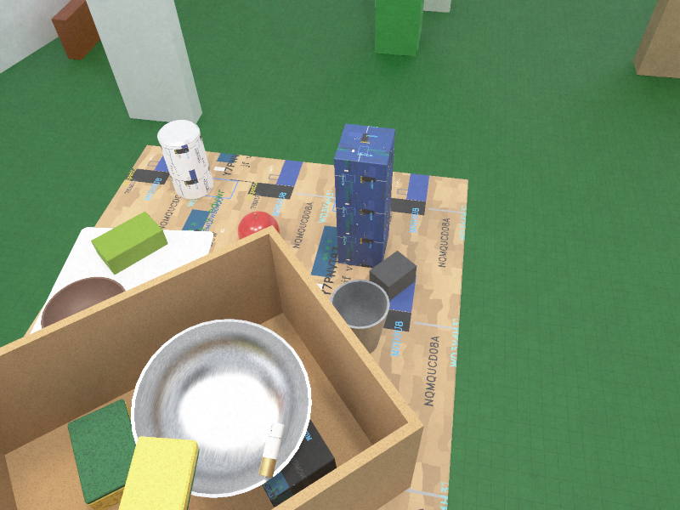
| estimated 3D distance, the bowl near column 224, row 400 to the box near column 363, row 193 | 0.311 m. |
| the box near column 363, row 193 range from camera | 0.734 m. |
| dist the point at column 297, row 227 to the sponge near column 103, row 453 | 0.435 m. |
| camera proximity the point at column 631, row 457 vs the bowl near column 224, row 400 | The bowl near column 224, row 400. |
| the sponge near column 103, row 453 camera depth | 0.631 m. |
| 3D distance between the point at column 293, row 82 and the point at column 348, row 117 | 0.378 m. |
